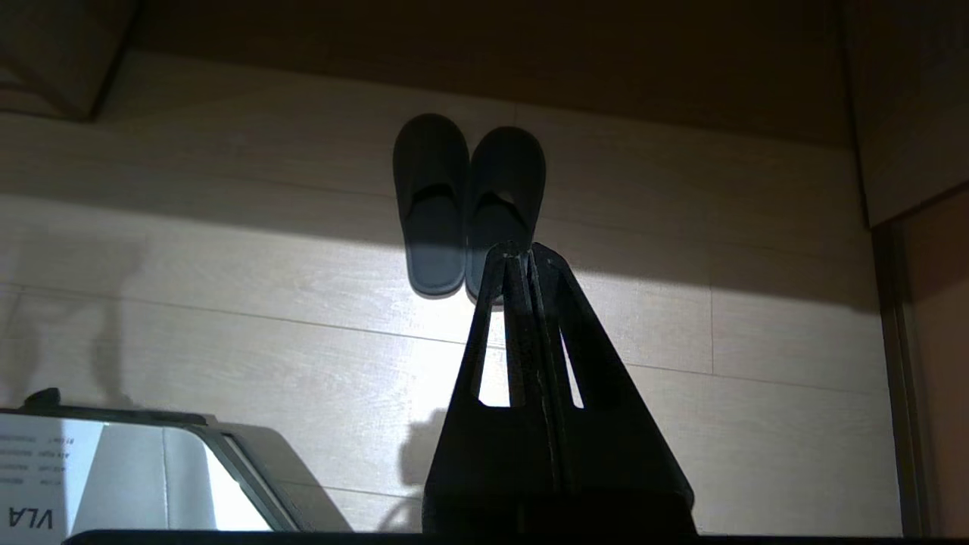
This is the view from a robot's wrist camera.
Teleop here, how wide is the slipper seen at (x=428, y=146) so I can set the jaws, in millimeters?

About 89 mm.

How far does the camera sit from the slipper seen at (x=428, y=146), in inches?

It's 26.9 in away.

